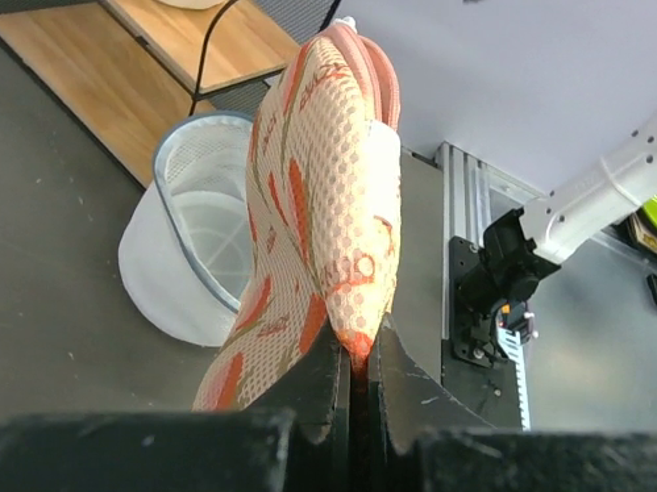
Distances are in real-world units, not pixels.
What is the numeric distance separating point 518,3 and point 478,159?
27.2 cm

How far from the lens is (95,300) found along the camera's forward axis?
48.0 cm

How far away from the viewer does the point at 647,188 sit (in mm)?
477

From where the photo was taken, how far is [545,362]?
2.264 ft

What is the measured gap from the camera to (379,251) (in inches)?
4.28

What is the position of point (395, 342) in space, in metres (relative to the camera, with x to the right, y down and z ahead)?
(0.015, 0.022, 0.116)

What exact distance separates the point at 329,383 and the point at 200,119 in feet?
1.331

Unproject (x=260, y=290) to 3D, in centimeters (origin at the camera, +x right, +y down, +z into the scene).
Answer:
(-2.2, 1.4, 16.7)

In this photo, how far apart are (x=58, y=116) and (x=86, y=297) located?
8.82 inches

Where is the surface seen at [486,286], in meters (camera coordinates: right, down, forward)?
(0.200, 0.051, 0.639)

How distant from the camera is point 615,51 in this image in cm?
73.3

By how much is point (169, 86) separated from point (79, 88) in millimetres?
104

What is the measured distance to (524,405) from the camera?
2.062 feet

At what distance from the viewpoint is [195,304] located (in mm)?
428

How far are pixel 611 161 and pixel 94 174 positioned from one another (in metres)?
0.529

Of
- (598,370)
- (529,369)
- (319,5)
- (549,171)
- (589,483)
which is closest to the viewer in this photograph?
(589,483)

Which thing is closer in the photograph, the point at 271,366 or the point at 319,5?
the point at 271,366

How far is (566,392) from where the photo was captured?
67.4cm

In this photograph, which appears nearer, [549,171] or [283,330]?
[283,330]

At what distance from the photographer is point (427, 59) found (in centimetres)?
78.3

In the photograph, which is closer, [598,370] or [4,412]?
[4,412]

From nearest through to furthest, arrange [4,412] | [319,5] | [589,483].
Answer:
1. [589,483]
2. [4,412]
3. [319,5]

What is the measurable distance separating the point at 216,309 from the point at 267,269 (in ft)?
0.883
